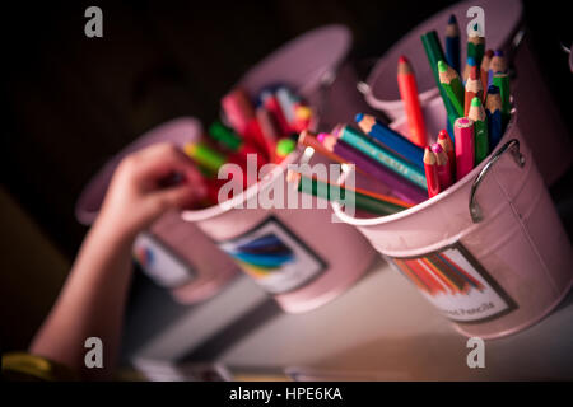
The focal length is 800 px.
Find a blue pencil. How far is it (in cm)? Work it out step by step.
Pixel: (382, 155)
Edges: (332, 131), (427, 186)
Size in the image = √((427 − 332)² + (186 − 131)²) = 110 px
Actual size ≈ 7.3 cm
Depth = focal length × actual size ÷ size in the image = 800 × 7.3 ÷ 110 = 53.1 cm
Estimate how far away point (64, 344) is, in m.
0.72
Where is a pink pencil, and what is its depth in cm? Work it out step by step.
Pixel: (464, 146)
Edges: (462, 177), (464, 117)
Size in the image = √((464 − 462)² + (177 − 117)²) = 60 px
Actual size ≈ 3.7 cm
Depth = focal length × actual size ÷ size in the image = 800 × 3.7 ÷ 60 = 49.3 cm
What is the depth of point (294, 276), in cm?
67.9
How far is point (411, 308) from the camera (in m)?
0.64
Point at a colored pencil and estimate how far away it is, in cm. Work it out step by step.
Pixel: (346, 195)
Edges: (287, 178), (410, 206)
Size in the image = √((410 − 287)² + (206 − 178)²) = 126 px
Actual size ≈ 8.7 cm
Depth = focal length × actual size ÷ size in the image = 800 × 8.7 ÷ 126 = 55.2 cm
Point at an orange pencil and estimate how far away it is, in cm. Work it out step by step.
Pixel: (411, 102)
Edges: (401, 56), (420, 146)
Size in the image = √((420 − 401)² + (146 − 56)²) = 92 px
Actual size ≈ 6.7 cm
Depth = focal length × actual size ÷ size in the image = 800 × 6.7 ÷ 92 = 58.3 cm
